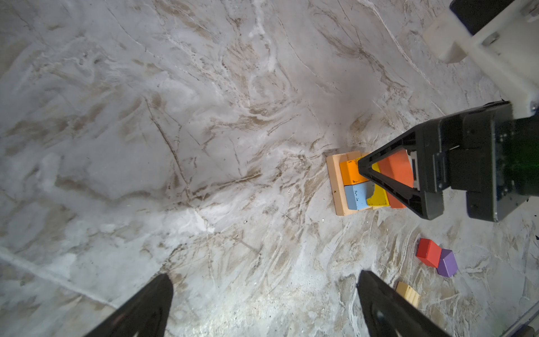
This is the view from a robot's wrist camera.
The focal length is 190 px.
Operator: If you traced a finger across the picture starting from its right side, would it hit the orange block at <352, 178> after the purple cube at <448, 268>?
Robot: Yes.
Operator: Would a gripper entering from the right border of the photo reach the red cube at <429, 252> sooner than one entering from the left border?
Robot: Yes.
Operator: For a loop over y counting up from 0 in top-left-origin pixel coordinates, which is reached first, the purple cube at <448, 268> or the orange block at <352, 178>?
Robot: The orange block.
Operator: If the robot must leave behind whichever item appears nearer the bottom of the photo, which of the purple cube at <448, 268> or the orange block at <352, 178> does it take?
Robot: The orange block.
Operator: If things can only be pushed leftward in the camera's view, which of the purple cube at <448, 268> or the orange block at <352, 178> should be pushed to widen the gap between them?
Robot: The orange block.
